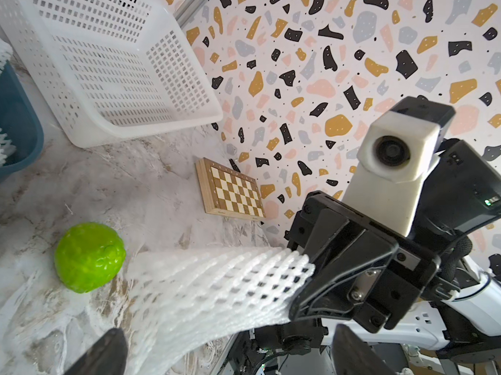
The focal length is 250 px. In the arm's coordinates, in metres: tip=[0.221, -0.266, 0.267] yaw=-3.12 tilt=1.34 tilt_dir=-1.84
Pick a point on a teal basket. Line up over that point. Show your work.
Teal basket: pixel (5, 104)
Spot straight below the gripper: (158, 356)
Offset right in the image ~ -0.130 m
Offset up in the image ~ 0.218 m
Image right, in the arm's axes = (cos(yaw), sin(yaw)) = (cos(-3.12), sin(-3.12)) = (-1.000, -0.022)
Image up, in the arm's axes = (-sin(yaw), cos(yaw)) = (0.022, -1.000)
Move = offset right * image right + offset up * image up = -0.130 * (-1.000, -0.022) + 0.218 * (0.022, -1.000) = (0.135, -0.215) m
Target = tip + move = (0.221, -0.266) + (0.135, -0.215) = (0.356, -0.481) m
Distance to move = sqrt(0.135**2 + (-0.215)**2) = 0.254 m
Lined up before moving (within 0.02 m)? 0.254 >= 0.02, so no
